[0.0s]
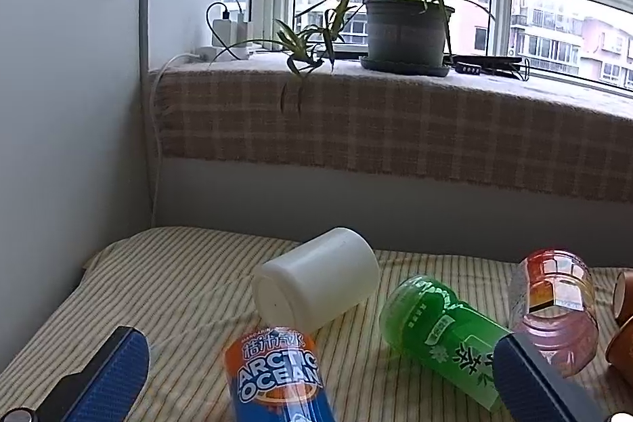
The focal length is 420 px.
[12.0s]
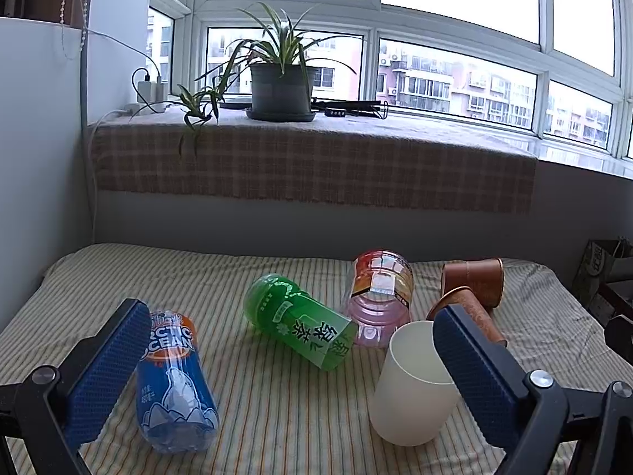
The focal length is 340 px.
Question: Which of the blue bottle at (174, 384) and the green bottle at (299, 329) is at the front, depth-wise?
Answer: the blue bottle

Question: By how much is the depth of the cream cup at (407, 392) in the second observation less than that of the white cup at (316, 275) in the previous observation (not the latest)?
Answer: 12.2 centimeters

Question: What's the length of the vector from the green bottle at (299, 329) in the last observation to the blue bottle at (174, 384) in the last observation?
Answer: roughly 13.5 centimeters

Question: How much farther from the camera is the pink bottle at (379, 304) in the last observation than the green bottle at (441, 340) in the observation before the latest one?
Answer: 6.1 centimeters

